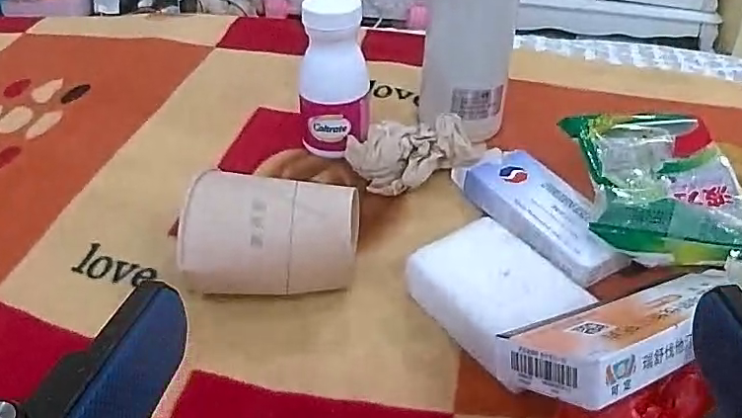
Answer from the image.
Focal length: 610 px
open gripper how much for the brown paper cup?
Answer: Best guess: 5.9 cm.
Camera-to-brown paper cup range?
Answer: Its depth is about 28.1 cm.
